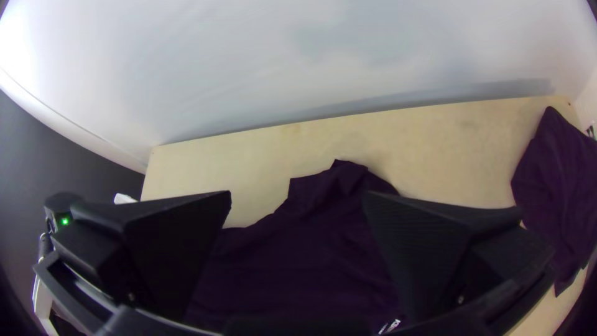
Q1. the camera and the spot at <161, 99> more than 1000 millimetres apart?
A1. no

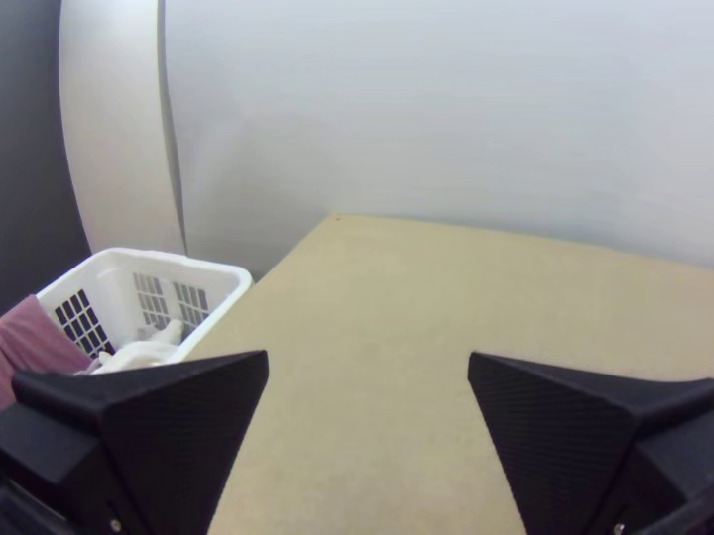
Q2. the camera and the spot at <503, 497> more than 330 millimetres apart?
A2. no

